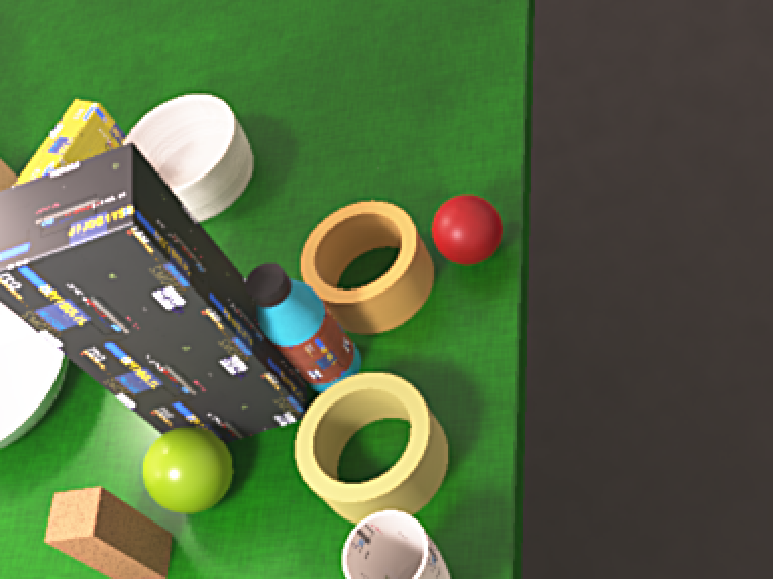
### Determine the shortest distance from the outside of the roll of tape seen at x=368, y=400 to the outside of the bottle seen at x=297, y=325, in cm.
2.7 centimeters

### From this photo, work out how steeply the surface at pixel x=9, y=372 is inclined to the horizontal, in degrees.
0 degrees

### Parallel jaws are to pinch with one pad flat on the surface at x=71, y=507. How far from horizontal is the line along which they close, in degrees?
90 degrees

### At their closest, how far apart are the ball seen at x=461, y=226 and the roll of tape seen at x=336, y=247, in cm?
1.0 centimeters

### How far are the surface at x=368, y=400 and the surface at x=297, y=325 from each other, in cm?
7.9 centimeters

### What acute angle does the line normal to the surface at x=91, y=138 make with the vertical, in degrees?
89 degrees

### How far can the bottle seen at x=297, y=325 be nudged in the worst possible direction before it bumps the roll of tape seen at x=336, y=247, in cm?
1.0 centimeters

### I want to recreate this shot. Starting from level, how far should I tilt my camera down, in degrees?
50 degrees

